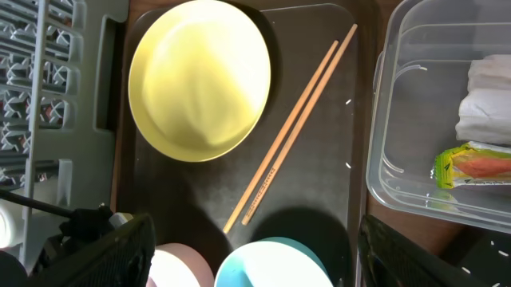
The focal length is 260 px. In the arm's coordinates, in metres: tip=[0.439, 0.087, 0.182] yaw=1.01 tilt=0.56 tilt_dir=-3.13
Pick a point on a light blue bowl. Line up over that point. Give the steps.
Light blue bowl: pixel (231, 275)
Spot straight below the gripper: (310, 181)
Error right in the image: about -0.078 m
Error up in the image: about -0.099 m
Image right, in the arm's axes = (cos(yaw), sin(yaw)) = (cos(1.01), sin(1.01)) = (0.532, 0.847)
Image up, in the arm's axes = (-sin(yaw), cos(yaw)) = (-0.847, 0.532)
Move = error right * image right + error up * image up = -0.078 * (0.532, 0.847) + (-0.099) * (-0.847, 0.532) = (0.042, -0.119) m
New position = tip + move = (0.439, 0.087) + (0.042, -0.119) = (0.481, -0.032) m
Distance to move = sqrt(0.042^2 + (-0.119)^2) = 0.126 m
Lined up to begin with (within 0.02 m)? 0.126 >= 0.02, so no
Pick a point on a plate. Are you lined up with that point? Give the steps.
Plate: pixel (200, 80)
Spot straight below the gripper: (310, 181)
Error right in the image: about -0.131 m
Error up in the image: about 0.118 m
Image right, in the arm's axes = (cos(yaw), sin(yaw)) = (cos(1.01), sin(1.01)) = (0.532, 0.847)
Image up, in the arm's axes = (-sin(yaw), cos(yaw)) = (-0.847, 0.532)
Move = error right * image right + error up * image up = -0.131 * (0.532, 0.847) + 0.118 * (-0.847, 0.532) = (-0.170, -0.048) m
New position = tip + move = (0.439, 0.087) + (-0.170, -0.048) = (0.269, 0.039) m
Distance to move = sqrt((-0.170)^2 + (-0.048)^2) = 0.177 m
Lined up (within 0.02 m)? 0.177 >= 0.02, so no
